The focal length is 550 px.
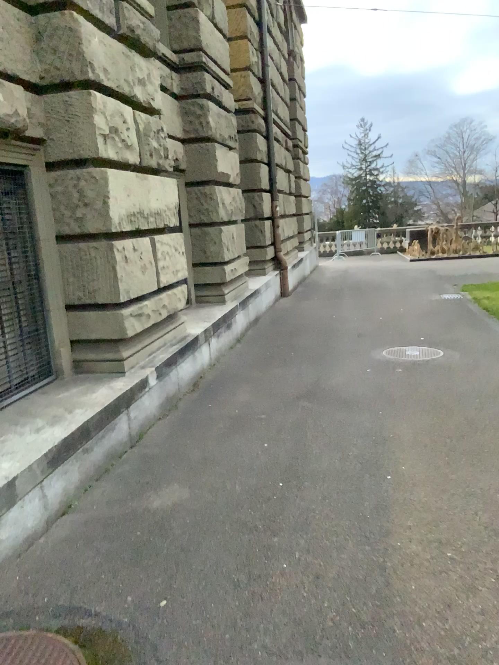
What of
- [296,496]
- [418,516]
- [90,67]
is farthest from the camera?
[90,67]

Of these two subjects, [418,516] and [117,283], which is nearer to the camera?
[418,516]

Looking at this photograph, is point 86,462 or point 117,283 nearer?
point 86,462

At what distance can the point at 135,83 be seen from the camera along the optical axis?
14.8ft

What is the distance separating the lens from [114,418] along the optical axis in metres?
3.68

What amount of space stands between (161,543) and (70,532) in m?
0.49

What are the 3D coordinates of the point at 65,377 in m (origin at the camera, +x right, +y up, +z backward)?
(-1.37, -0.38, -4.12)

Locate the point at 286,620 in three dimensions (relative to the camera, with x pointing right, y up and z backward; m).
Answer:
(0.14, -1.13, -2.12)

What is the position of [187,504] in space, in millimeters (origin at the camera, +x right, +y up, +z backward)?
(-335, -979, -3029)

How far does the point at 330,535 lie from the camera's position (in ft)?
8.81

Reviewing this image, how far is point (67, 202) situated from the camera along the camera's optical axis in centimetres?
400

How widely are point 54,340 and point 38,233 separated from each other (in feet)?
2.55

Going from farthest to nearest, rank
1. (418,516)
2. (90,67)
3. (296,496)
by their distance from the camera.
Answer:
(90,67), (296,496), (418,516)

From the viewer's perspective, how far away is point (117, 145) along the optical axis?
4188mm

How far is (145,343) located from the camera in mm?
4805

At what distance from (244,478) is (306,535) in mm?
712

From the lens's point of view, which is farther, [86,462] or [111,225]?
[111,225]

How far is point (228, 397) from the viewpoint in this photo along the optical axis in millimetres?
4867

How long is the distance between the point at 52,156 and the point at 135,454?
215 centimetres

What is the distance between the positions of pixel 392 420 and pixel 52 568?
2642 mm

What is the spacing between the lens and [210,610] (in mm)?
2182

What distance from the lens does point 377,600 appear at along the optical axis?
2.21 m

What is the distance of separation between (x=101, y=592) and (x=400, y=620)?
1210 mm
